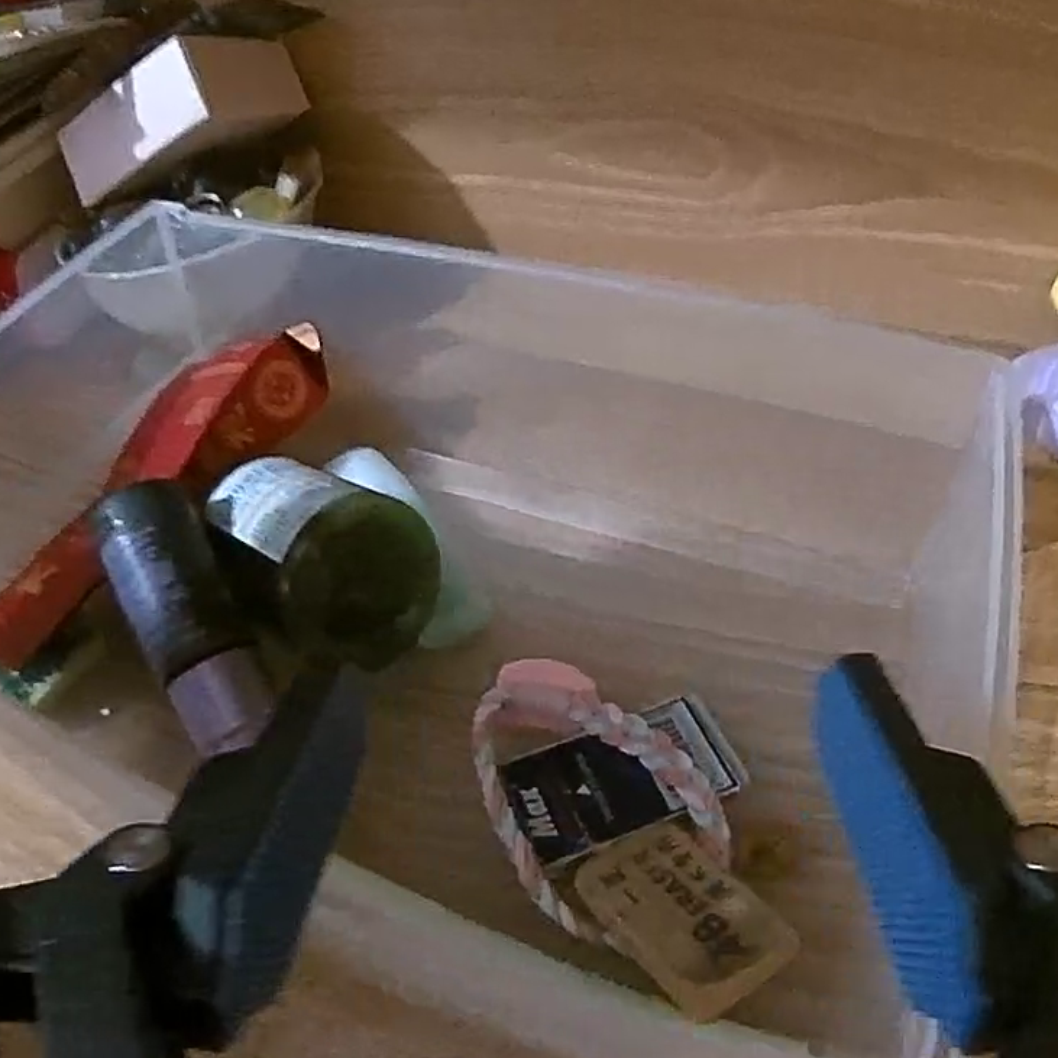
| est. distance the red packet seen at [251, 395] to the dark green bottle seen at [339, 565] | 0.075 m |
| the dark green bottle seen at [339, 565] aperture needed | 0.037 m |
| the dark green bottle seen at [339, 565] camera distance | 0.188 m |
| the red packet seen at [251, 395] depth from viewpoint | 0.238 m |
